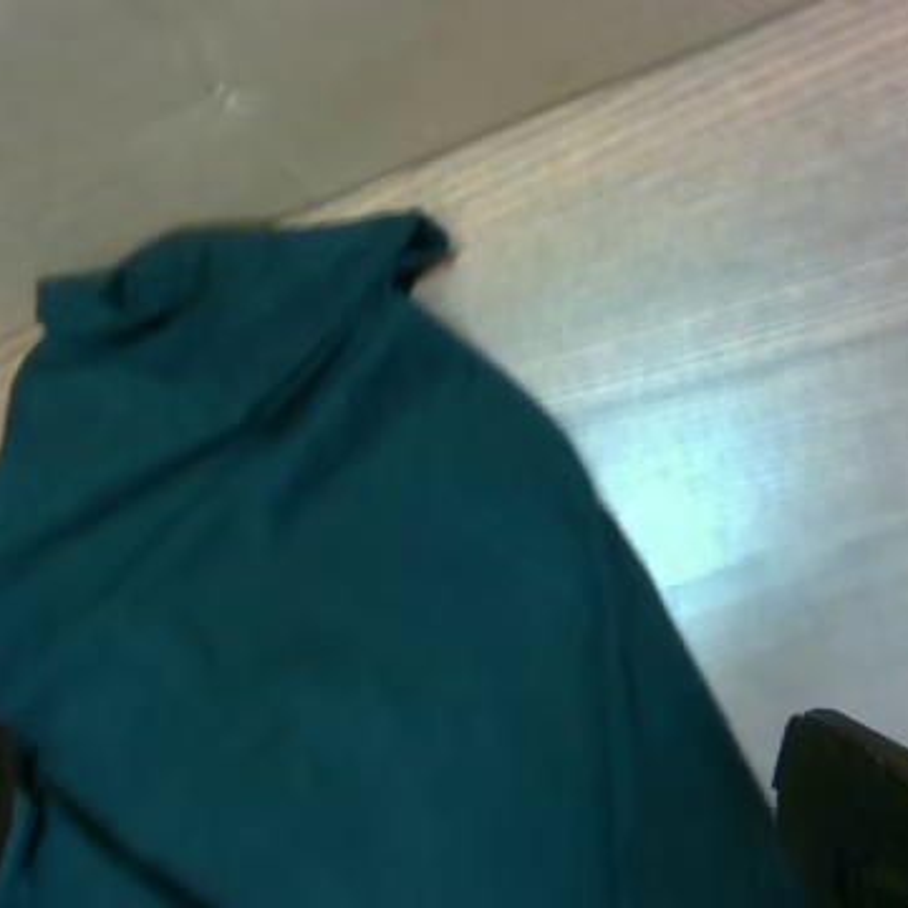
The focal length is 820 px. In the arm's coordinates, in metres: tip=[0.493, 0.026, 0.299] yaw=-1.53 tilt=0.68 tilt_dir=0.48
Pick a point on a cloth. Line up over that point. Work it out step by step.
Cloth: pixel (291, 606)
Where the gripper would land: (608, 635)
Gap right in the image ~ -0.166 m
Gap up in the image ~ 0.012 m
Image right, in the arm's axes = (cos(yaw), sin(yaw)) = (cos(-1.53), sin(-1.53)) = (0.041, -0.999)
Image up, in the arm's axes = (-sin(yaw), cos(yaw)) = (0.999, 0.041)
Move = gap right * image right + gap up * image up = -0.166 * (0.041, -0.999) + 0.012 * (0.999, 0.041) = (0.005, 0.166) m
Goal = tip + move = (0.493, 0.026) + (0.005, 0.166) = (0.498, 0.192) m
Distance to move = sqrt(0.005**2 + 0.166**2) = 0.166 m
Lined up before moving (within 0.02 m)? 0.166 >= 0.02, so no
